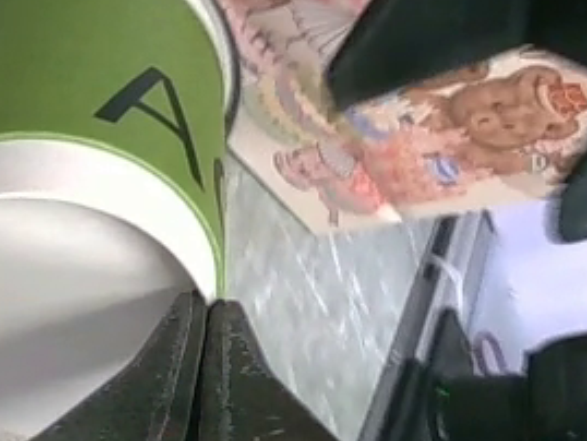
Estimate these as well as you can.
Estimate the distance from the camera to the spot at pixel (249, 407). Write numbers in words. Ninety-five millimetres.
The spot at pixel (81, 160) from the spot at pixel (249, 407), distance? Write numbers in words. Fifty-five millimetres.
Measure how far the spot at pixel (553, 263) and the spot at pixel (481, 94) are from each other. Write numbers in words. Five hundred thirty-nine millimetres.
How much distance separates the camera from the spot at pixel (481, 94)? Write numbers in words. Three hundred ninety millimetres.
